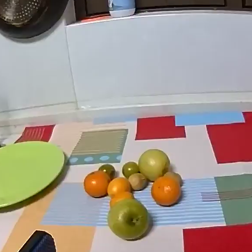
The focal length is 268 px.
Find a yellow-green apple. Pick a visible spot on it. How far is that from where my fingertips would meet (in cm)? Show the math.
Where the fingertips would meet: at (167, 226), depth ≈ 12.9 cm
Yellow-green apple: at (154, 163), depth ≈ 40.3 cm
Ahead = object depth - fingertip depth = 40.3 - 12.9 = 27.4 cm
Right of the fingertips ≈ -1.8 cm
Down from the fingertips ≈ -2.0 cm
Total distance = √(ahead² + right² + down²) = √(27.4² + (-1.8)² + (-2.0)²) = 27.5 cm
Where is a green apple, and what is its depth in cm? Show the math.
Position in the image: (128, 218)
Edge pixels: (112, 231), (146, 208)
Size in pixels = √((146 - 112)² + (231 - 208)²) = 41 px
Real size ≈ 4.8 cm
Depth = focal length × real size / size in pixels = 268 × 4.8 / 41 = 31.4 cm
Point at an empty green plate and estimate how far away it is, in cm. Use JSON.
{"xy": [12, 174], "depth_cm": 44.8}
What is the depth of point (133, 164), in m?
0.42
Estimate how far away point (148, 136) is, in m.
0.56
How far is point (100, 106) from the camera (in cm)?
62.3
